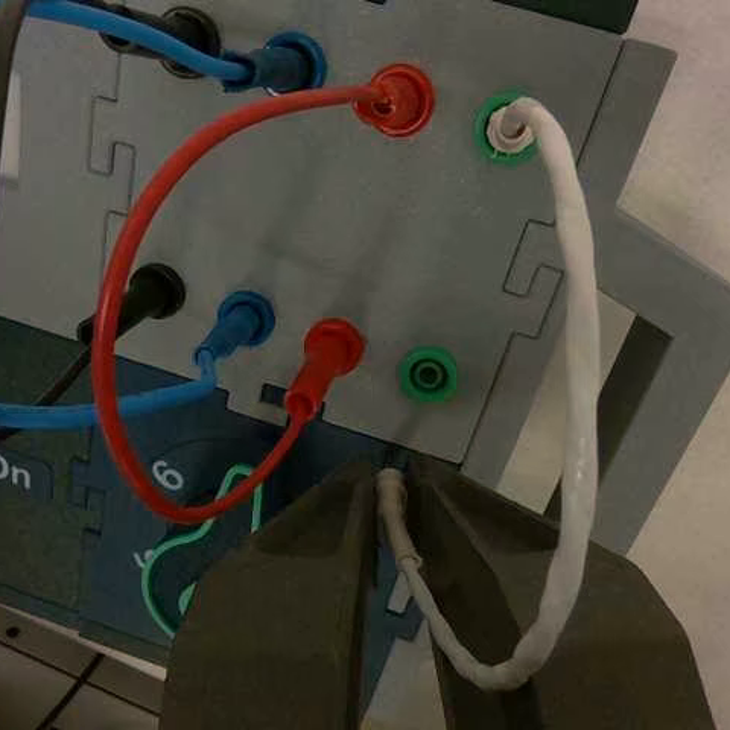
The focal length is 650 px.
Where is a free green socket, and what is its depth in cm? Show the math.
Position in the image: (426, 376)
Edge pixels: (399, 374), (457, 374)
Size in the image = 457 - 399 = 58 px
Real size: about 1.3 cm
Distance = focal length * real size / size in the image = 650 * 1.3 / 58 = 14.6 cm
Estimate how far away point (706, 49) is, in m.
0.182
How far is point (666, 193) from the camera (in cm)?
20.1
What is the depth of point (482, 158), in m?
0.132
